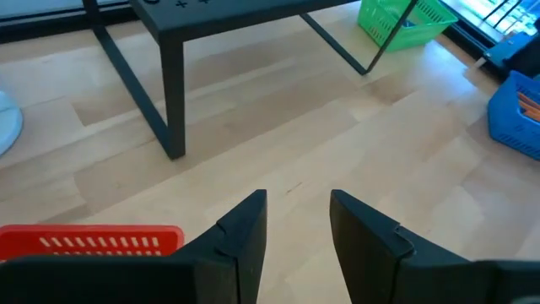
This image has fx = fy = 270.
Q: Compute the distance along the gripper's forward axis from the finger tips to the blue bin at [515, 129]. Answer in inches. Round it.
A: 11 in
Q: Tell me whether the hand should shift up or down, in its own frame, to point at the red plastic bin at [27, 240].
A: down
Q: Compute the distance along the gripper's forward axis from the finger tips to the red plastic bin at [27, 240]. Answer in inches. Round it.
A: 2 in
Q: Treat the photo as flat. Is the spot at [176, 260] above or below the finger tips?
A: below
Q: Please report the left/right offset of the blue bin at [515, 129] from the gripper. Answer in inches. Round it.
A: 13 in right
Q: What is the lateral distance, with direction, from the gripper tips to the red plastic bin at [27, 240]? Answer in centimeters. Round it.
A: 17 cm left
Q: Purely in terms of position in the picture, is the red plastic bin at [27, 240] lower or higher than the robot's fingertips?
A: lower
